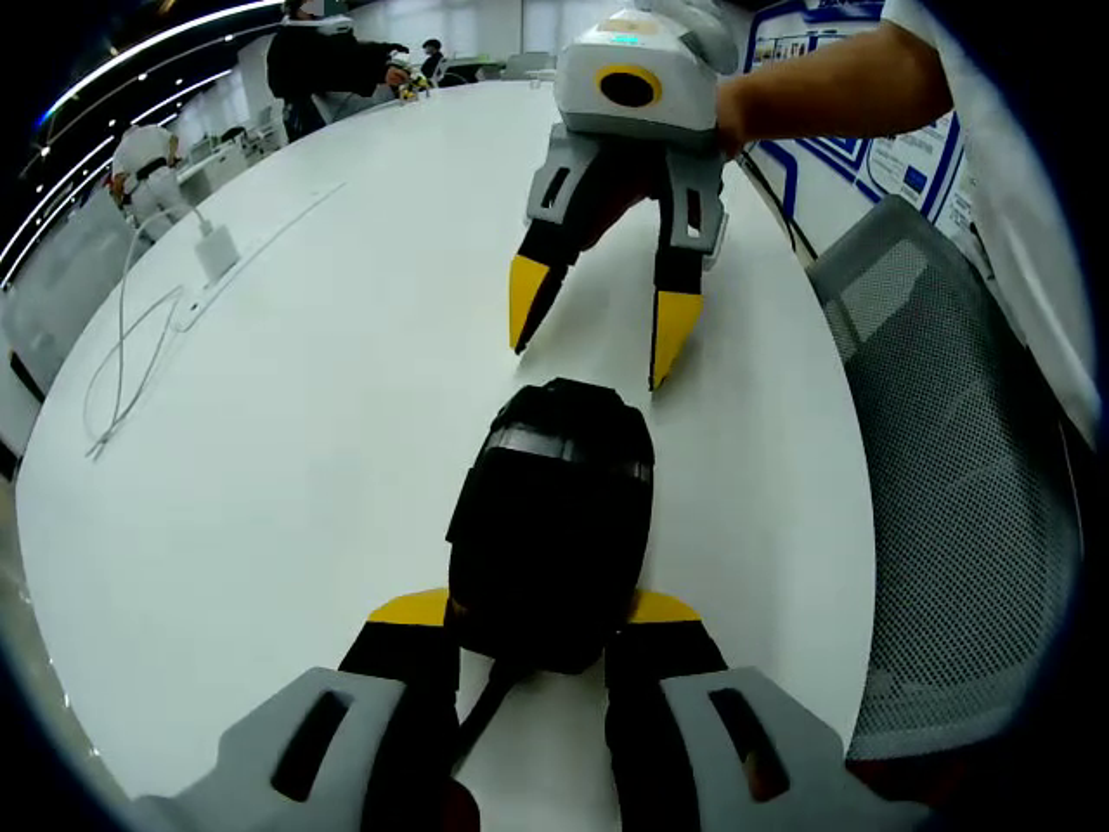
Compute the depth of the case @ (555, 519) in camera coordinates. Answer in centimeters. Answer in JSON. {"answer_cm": 7.8}
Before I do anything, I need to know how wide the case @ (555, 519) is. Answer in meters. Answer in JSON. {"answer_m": 0.044}
